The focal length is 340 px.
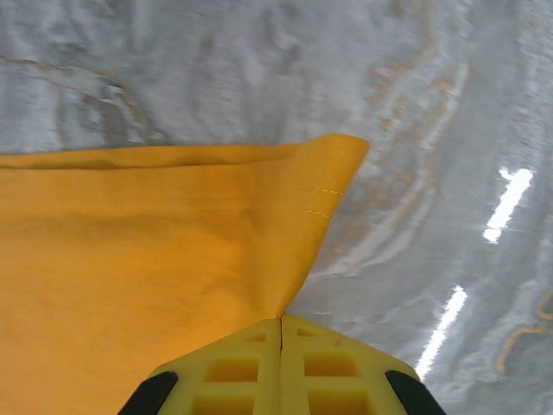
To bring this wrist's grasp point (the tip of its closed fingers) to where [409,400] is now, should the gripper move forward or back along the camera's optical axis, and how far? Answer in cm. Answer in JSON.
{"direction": "back", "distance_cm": 3.9}

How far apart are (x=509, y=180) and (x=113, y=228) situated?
199 millimetres

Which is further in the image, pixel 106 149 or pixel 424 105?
pixel 106 149

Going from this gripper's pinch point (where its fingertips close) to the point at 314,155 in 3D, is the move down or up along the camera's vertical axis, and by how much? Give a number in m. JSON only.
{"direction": "up", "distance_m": 0.060}

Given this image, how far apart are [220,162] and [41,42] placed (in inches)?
4.59

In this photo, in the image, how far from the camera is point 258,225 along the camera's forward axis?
0.172 metres

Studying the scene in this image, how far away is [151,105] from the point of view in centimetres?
17.3

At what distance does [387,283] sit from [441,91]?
92mm

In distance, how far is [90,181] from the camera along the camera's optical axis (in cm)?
18.4

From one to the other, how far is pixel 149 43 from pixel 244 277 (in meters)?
0.128

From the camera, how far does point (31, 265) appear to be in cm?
19.9

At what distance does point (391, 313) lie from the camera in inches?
6.65

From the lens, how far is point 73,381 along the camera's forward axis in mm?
212

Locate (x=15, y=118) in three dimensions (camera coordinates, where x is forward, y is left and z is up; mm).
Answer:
(189, 148, 50)

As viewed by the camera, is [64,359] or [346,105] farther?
[64,359]

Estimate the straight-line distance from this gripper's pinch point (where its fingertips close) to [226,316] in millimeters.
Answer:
100

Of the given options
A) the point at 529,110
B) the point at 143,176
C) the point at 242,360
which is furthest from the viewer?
the point at 143,176

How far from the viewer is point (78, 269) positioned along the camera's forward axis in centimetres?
19.5

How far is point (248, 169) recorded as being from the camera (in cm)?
16.9

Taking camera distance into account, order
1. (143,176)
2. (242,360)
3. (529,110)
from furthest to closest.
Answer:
(143,176) → (529,110) → (242,360)

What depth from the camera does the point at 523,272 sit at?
0.506ft

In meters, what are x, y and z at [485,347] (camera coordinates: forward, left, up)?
(0.163, -0.101, -0.069)

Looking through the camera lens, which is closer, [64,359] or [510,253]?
[510,253]

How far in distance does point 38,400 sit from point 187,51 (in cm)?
23.9

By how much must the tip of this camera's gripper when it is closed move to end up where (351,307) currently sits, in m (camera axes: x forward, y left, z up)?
(0.079, -0.037, -0.015)

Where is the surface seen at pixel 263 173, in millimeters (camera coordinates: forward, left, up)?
(168, 7, 17)

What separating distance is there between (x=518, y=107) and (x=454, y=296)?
0.090m
